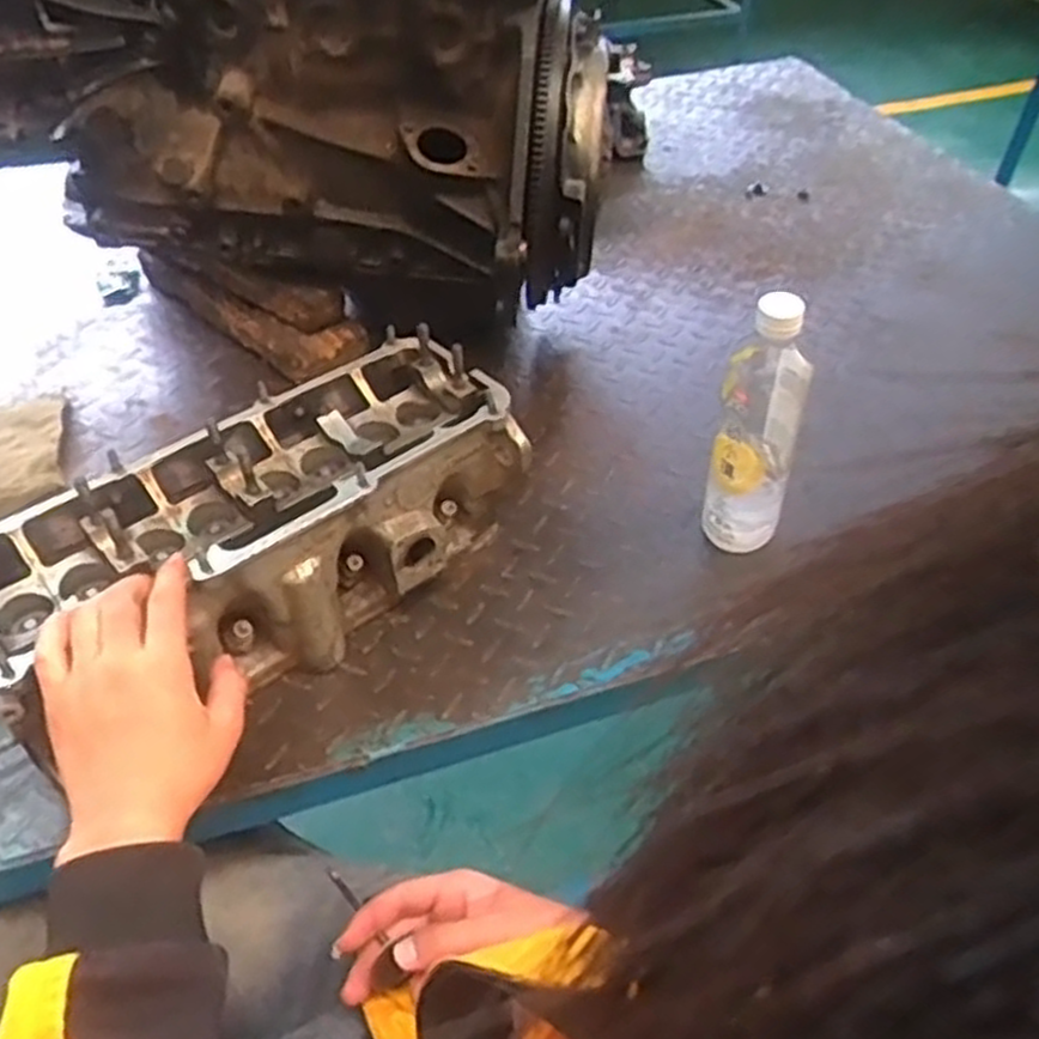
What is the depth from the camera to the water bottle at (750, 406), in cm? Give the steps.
Edge pixels: (788, 292), (728, 552)
Actual size parallel to the image plane ≈ 20.4 cm
Apparent size = √((788 - 728)² + (552 - 292)²) = 267 px
Focal length ≈ 890 px
Depth = focal length · actual size / apparent size = 890 · 20.4 / 267 = 68.0 cm
